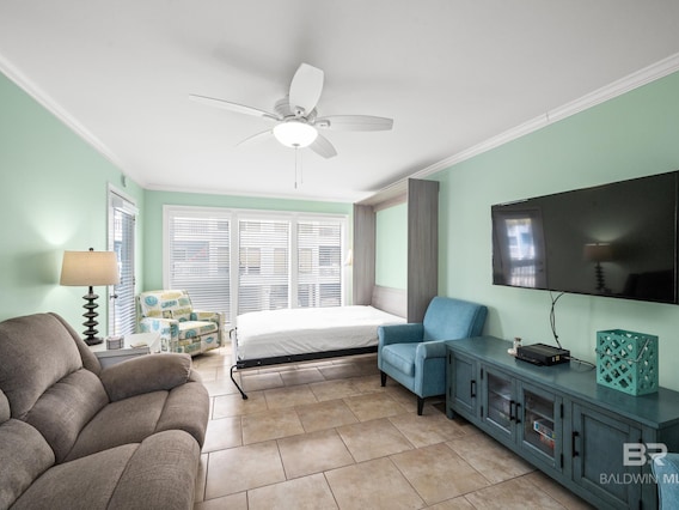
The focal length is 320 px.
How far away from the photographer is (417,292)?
3827 millimetres

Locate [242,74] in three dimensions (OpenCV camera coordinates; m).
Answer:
(-0.63, -1.16, 2.05)

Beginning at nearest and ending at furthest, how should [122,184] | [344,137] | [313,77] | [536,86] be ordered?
[313,77] < [536,86] < [344,137] < [122,184]

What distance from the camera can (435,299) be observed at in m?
3.72

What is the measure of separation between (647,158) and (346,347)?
2.98 m

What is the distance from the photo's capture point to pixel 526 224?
2.52 m

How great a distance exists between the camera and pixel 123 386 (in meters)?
2.13

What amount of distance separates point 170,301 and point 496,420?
4.42m

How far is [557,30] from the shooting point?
5.40 feet

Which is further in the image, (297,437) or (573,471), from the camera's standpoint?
(297,437)

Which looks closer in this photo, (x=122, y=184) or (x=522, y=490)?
(x=522, y=490)

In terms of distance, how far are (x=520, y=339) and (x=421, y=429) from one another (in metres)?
1.13

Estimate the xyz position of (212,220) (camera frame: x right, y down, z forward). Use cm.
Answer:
(-220, -59, 552)

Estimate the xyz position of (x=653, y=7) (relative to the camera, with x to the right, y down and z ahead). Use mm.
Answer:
(1489, -1170, 1494)

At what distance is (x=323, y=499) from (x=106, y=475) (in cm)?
118

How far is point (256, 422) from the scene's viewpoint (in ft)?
9.18

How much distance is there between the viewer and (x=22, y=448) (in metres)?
1.32

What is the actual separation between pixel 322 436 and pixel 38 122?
3.18 meters

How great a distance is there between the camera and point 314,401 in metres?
3.19

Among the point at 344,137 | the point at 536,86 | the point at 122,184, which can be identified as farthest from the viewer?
the point at 122,184

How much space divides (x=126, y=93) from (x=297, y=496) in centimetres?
296

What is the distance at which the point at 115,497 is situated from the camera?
119 centimetres

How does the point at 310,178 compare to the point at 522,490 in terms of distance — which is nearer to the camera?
the point at 522,490
